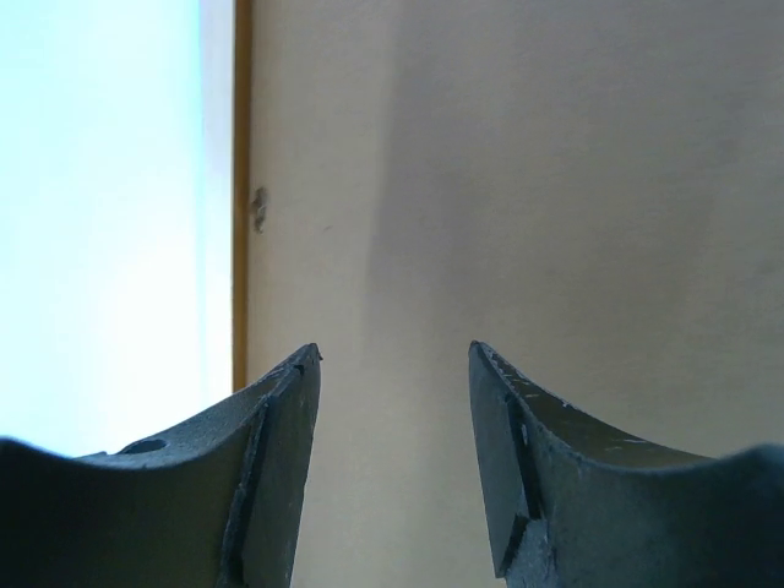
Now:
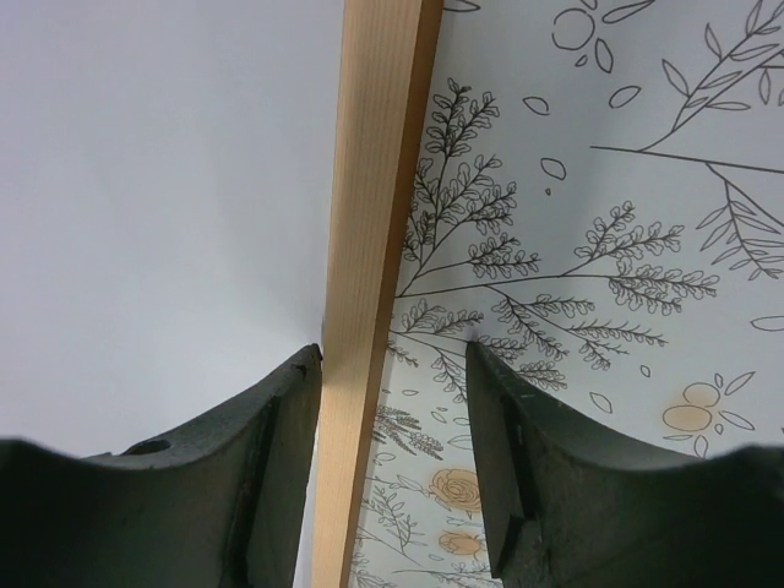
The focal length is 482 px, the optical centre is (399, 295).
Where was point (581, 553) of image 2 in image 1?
on the gripper
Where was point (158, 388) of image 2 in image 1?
[86, 402]
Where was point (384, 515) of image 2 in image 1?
hidden
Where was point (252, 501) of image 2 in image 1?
on the gripper
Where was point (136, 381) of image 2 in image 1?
[68, 400]
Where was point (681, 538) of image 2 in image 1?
on the gripper
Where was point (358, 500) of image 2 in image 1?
hidden
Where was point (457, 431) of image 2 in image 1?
hidden
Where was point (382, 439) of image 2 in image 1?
hidden
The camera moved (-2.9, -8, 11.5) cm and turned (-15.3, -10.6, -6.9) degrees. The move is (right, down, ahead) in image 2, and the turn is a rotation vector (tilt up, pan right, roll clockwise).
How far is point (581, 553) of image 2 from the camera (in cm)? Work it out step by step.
Match in image 1: it moves with the camera, so can't triangulate
Depth: about 6.2 cm
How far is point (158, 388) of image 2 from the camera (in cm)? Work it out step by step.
Match in image 1: (86, 402)
Lens distortion: small
Without the rotation = (86, 402) rotated by (15.3, 10.6, 6.9) degrees = (201, 239)
Disparity in y = 239 - 388 = -149 px
Pixels from centre = 239 - 295 = -56 px
Depth = (focal length * move down - pixels from centre * move ahead) / disparity = (482 * (-8) - (-56) * 11.5) / (-149) = (-3856 - (-644)) / (-149) = -3212 / (-149) = 21.6 cm
